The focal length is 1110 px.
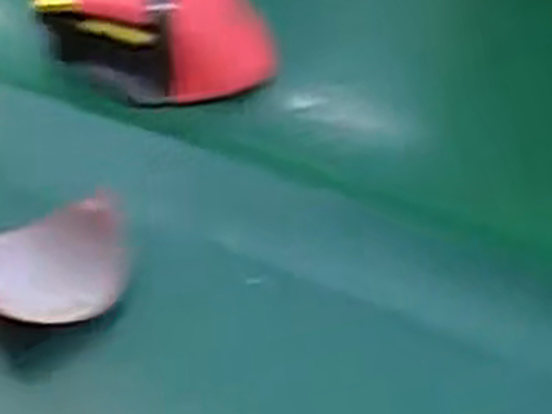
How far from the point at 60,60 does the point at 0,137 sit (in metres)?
0.07

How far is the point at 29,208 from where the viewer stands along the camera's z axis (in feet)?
1.45

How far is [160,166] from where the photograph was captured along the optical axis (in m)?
0.47

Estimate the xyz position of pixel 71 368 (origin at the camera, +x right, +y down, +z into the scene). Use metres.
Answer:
(-0.075, 0.059, 0.401)

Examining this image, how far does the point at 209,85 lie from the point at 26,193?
106 millimetres

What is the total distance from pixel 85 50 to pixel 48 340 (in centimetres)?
18.0

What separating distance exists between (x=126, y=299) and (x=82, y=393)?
0.04m

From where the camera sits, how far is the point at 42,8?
52.2cm

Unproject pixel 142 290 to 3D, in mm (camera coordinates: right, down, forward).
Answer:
(-51, 32, 419)

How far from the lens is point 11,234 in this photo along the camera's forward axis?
1.398 feet

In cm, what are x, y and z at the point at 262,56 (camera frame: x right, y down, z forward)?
(-0.7, -6.9, 50.6)

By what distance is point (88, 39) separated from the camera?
1.716 ft

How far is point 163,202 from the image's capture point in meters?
0.47

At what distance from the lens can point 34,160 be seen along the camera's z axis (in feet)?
1.51

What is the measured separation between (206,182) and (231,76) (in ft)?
0.19

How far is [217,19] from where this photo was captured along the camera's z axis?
0.50 meters

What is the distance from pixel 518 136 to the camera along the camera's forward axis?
0.93 m

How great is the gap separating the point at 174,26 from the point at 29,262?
14.6cm
